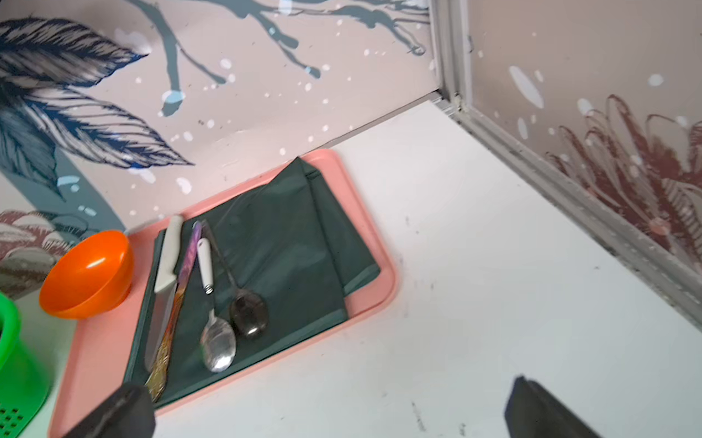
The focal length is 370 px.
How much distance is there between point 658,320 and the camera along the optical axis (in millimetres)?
319

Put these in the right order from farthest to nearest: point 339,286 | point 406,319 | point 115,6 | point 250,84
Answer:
point 250,84, point 115,6, point 339,286, point 406,319

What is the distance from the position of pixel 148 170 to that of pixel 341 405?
0.434 meters

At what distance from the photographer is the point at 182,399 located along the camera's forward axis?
36.0 centimetres

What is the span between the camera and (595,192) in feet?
1.489

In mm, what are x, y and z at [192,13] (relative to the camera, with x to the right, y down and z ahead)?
(-210, -253, 457)

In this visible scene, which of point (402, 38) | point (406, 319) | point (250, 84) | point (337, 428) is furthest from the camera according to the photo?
point (402, 38)

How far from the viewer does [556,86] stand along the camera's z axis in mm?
432

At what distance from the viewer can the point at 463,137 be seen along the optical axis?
1.676ft

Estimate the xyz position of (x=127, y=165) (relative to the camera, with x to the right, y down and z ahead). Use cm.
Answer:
(-34.0, -7.7, 53.6)

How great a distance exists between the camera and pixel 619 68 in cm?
35.0

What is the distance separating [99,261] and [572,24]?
23.87 inches

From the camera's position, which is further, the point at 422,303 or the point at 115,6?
the point at 115,6

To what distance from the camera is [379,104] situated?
62.2 cm

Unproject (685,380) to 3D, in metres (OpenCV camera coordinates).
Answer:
(0.237, 0.106, 0.291)

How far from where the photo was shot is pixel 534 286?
0.360 m

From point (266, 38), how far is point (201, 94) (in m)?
0.122

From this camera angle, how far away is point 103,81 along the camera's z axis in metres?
0.463

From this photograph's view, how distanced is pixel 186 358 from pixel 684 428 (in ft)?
1.340

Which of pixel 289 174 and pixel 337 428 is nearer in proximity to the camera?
pixel 337 428

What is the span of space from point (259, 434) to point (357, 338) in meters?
0.114

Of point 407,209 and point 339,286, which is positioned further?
point 407,209

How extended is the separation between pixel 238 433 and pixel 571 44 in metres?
0.476
